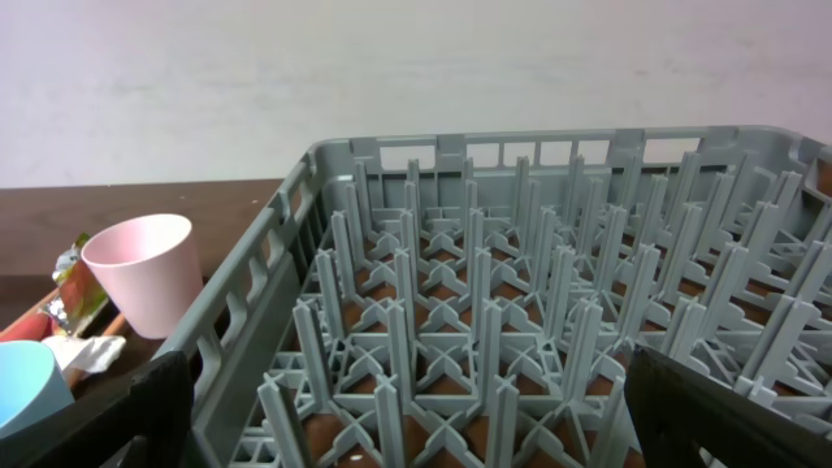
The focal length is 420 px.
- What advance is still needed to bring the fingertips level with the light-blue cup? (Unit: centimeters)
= 10.2
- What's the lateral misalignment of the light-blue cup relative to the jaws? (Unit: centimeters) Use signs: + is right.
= -20.3
